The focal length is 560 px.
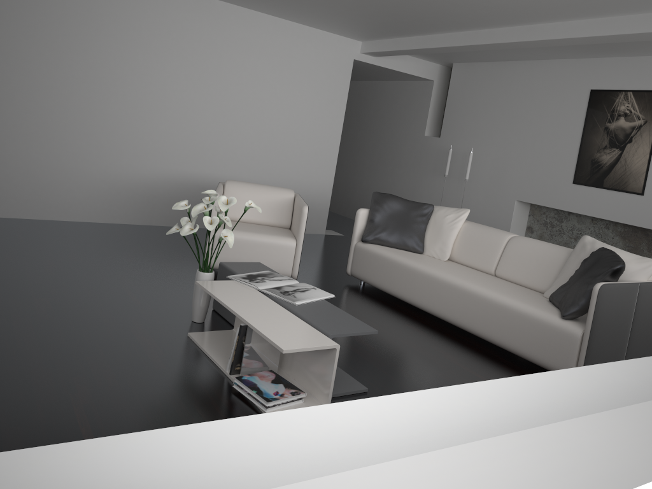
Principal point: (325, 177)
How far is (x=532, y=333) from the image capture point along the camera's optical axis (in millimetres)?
3434

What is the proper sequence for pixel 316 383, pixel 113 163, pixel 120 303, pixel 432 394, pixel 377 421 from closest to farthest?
pixel 377 421 < pixel 432 394 < pixel 316 383 < pixel 120 303 < pixel 113 163

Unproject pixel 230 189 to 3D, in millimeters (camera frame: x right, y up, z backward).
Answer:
(-847, -109, -4986)

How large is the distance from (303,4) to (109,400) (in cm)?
429

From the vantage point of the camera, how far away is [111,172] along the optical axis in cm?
570

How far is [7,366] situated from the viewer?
2.46 m

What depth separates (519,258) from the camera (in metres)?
4.25

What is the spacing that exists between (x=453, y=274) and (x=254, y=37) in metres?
3.63

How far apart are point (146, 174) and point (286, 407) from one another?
13.0 feet

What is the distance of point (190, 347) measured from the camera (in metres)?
2.98

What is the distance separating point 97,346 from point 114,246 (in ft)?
7.16

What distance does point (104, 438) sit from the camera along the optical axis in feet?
1.86

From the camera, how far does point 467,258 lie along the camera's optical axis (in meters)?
4.59

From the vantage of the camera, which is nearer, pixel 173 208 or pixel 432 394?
pixel 432 394

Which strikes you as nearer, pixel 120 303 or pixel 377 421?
pixel 377 421

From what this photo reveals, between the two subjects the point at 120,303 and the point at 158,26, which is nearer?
the point at 120,303

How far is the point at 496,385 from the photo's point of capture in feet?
2.86

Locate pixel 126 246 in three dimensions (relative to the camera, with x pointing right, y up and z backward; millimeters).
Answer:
(-1748, -609, -4909)

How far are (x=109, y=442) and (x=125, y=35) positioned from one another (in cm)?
559

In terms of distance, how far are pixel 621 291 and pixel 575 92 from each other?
10.8ft

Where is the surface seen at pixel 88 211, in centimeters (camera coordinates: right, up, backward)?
(-239, -35, -564)

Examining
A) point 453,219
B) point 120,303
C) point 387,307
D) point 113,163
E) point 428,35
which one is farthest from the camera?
point 428,35

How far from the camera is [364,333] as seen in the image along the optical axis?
273 cm
